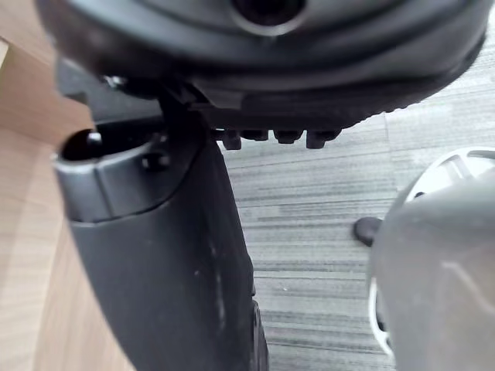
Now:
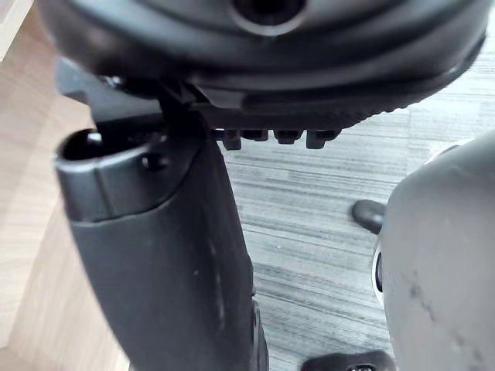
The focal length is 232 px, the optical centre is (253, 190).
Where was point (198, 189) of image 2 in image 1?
on the gripper
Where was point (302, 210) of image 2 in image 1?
[300, 244]
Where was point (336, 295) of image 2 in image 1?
[355, 331]
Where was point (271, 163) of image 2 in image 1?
[260, 200]
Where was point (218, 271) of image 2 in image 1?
on the gripper
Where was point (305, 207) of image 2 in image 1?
[303, 240]
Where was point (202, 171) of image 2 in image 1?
on the gripper
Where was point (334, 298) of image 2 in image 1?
[353, 335]
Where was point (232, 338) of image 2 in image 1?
on the gripper
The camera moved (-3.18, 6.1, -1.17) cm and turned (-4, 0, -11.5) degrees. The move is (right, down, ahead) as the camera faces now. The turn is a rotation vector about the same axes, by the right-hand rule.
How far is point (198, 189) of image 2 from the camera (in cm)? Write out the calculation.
Match in image 1: it moves with the camera, so can't triangulate
Estimated depth: about 6.1 cm
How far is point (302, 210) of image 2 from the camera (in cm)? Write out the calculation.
Match in image 1: (300, 244)
Lens distortion: small
Corrected for the turn = (300, 244) rotated by (4, 0, 11.5) degrees = (289, 235)
Shift in y = 235 - 210 = 25 px
Pixels from centre = 235 - 190 = 45 px
Depth = (focal length * move down - pixels from centre * move ahead) / shift = (232 * 6.1 - 45 * (-1.17)) / 25 = (1415.2 - (-52.65)) / 25 = 1467.85 / 25 = 58.7 cm
